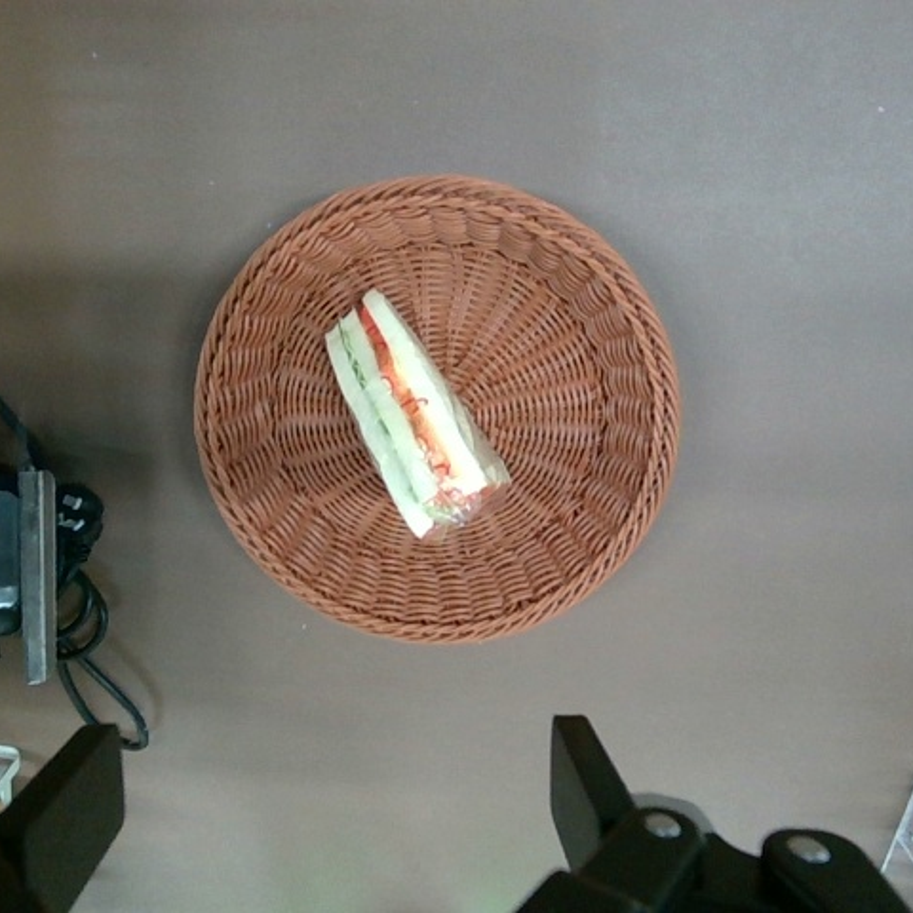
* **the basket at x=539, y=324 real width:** 28.8 centimeters
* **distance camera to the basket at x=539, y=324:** 46.4 centimeters
